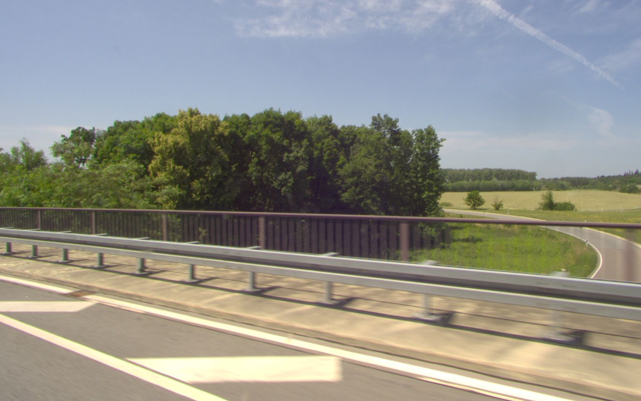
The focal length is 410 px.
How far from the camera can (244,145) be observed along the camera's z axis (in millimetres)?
36670

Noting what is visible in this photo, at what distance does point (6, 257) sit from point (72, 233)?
1949 mm

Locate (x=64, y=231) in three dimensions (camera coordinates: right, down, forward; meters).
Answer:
(-5.32, 0.63, 8.90)

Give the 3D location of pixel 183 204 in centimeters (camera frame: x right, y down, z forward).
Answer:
(-1127, 30, 3460)

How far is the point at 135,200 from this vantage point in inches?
774

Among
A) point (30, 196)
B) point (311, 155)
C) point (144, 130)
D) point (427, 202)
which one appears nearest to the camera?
point (30, 196)

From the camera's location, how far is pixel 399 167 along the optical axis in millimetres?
56449

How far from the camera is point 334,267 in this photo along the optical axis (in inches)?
1504

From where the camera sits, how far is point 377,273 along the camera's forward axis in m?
34.6

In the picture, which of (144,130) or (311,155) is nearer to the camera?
(311,155)

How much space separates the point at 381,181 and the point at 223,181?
1988cm

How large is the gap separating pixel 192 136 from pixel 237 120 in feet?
16.1

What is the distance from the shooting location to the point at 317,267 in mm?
37440

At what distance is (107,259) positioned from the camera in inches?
352

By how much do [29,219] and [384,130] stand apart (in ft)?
136

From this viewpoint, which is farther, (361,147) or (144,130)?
(361,147)

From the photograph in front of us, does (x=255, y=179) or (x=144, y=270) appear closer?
(x=144, y=270)

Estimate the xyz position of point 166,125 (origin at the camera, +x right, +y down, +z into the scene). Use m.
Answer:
(-15.60, -7.33, 42.27)

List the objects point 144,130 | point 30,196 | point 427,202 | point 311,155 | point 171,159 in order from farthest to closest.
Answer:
point 427,202 → point 144,130 → point 311,155 → point 171,159 → point 30,196

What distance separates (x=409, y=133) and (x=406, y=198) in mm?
13999

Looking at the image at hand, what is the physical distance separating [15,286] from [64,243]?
4.36ft

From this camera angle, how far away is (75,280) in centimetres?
712

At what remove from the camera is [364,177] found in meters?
40.2
